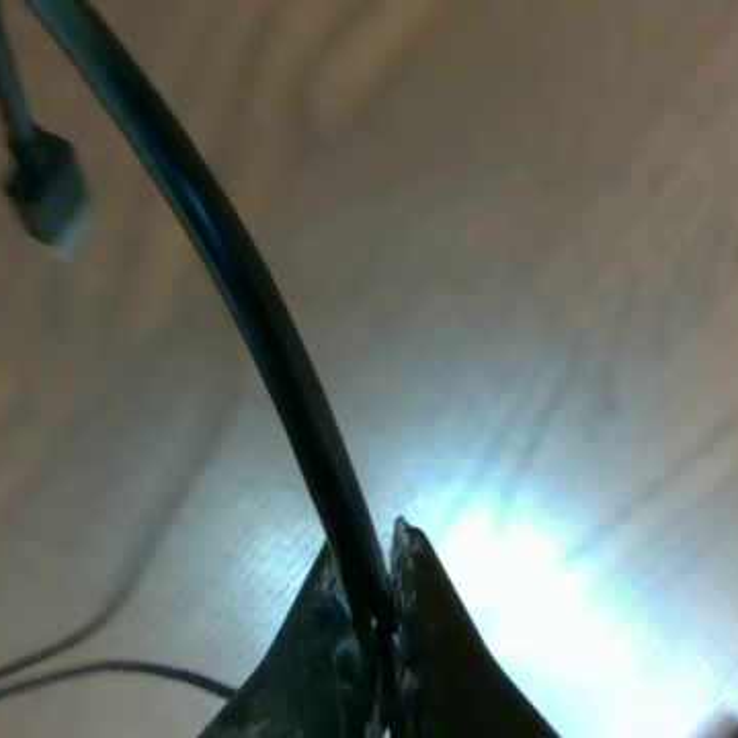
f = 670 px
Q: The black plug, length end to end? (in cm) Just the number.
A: 4.3
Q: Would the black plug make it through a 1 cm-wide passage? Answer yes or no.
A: No.
